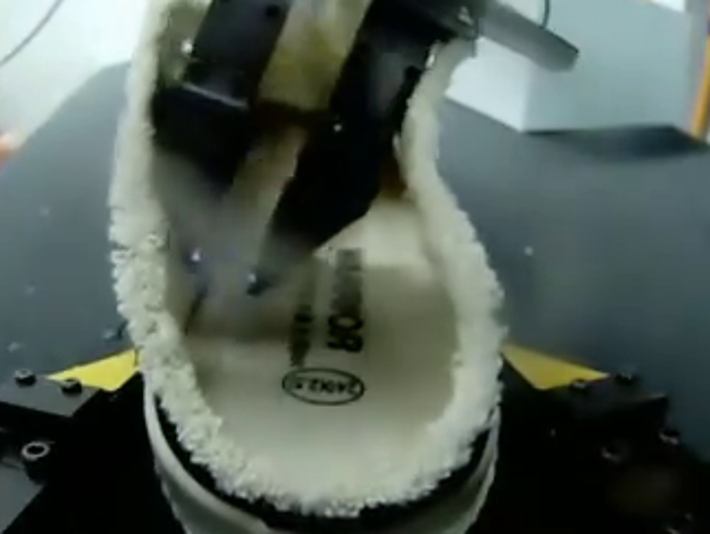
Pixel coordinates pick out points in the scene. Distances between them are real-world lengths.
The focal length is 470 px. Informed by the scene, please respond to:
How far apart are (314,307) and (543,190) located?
0.638 ft

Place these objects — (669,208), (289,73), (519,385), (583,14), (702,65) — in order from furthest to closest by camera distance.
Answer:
(702,65) > (583,14) > (669,208) > (289,73) > (519,385)

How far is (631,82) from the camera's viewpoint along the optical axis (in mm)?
394

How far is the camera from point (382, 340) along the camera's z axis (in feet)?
0.356

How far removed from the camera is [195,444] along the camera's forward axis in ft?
0.235

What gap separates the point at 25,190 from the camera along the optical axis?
21.6 centimetres

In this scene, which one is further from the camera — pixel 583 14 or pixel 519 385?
pixel 583 14

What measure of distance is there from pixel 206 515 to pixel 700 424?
0.141 meters

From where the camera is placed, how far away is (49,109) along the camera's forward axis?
1.283 m

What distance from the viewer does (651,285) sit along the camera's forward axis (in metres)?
0.179

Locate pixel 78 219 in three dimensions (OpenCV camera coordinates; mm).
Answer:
(-132, -18, 196)

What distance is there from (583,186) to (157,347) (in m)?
0.274

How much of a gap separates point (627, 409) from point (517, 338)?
81 mm

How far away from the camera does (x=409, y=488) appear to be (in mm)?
70

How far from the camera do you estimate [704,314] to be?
160 mm

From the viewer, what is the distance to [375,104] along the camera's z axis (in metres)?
0.114

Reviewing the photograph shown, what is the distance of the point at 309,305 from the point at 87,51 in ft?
5.102

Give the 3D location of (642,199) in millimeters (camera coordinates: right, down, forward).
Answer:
(188, -36, 261)

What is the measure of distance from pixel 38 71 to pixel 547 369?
169.1 cm

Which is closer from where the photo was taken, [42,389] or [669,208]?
[42,389]

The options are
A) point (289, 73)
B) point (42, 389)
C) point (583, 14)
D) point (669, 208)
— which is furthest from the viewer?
point (583, 14)

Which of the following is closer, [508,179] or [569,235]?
[569,235]

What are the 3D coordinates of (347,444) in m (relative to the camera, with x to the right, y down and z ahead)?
(-0.001, 0.033, 0.082)
